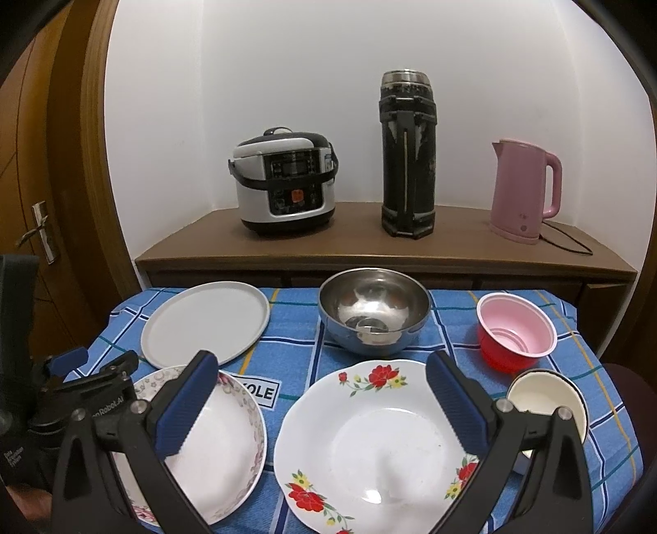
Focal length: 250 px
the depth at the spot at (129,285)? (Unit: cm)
44 cm.

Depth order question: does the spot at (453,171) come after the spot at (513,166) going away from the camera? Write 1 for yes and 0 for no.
1

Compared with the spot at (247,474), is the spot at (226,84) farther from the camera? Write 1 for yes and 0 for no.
1

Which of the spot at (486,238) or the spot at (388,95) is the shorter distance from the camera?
The spot at (388,95).

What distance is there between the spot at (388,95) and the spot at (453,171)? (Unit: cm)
41 cm.

